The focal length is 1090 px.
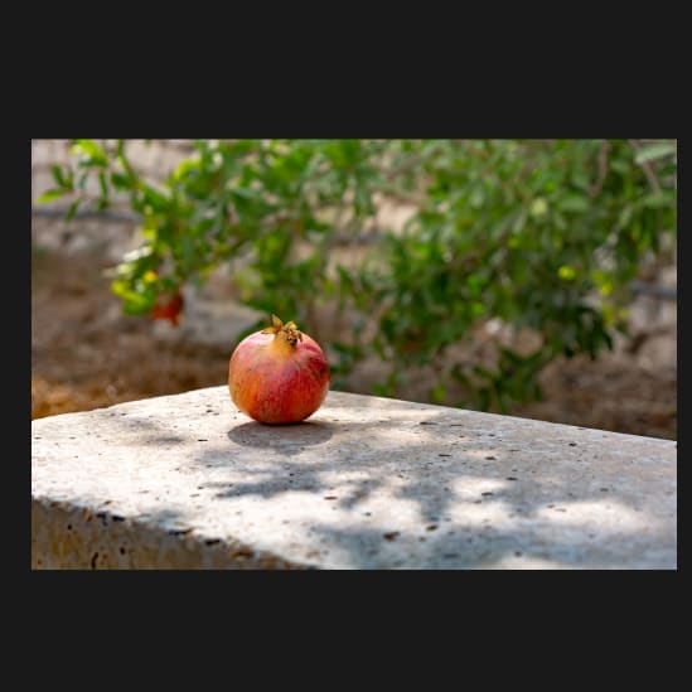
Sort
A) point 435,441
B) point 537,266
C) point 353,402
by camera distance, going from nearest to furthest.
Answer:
point 435,441
point 353,402
point 537,266

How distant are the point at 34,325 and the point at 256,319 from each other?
1227mm

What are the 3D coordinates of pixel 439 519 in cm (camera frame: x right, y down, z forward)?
(15, 29, 180)

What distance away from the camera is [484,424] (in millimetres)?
2467

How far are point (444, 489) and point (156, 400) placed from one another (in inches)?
39.8

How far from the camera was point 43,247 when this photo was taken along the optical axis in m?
7.09

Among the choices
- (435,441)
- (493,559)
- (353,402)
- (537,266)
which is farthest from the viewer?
(537,266)

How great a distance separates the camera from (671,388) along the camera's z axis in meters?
5.26

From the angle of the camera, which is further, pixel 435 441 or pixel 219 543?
pixel 435 441

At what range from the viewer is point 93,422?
2.47m

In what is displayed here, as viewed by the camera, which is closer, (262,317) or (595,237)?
(595,237)

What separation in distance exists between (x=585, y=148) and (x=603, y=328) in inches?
31.0

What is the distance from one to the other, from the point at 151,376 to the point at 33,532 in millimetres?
3232

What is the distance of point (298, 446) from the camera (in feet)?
7.37

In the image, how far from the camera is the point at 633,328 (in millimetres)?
5650

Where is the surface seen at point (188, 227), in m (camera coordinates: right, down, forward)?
(-0.56, -0.42, 3.92)

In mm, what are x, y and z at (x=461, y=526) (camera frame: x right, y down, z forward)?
(188, 292, 1766)

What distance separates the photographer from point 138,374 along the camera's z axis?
5163 mm

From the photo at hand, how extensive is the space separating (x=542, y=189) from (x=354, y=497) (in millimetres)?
2198

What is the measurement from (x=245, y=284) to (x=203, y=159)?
0.82 m

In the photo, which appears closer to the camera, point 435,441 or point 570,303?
point 435,441

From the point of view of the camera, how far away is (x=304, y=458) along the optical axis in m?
2.16

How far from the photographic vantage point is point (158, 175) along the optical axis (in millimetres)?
6571
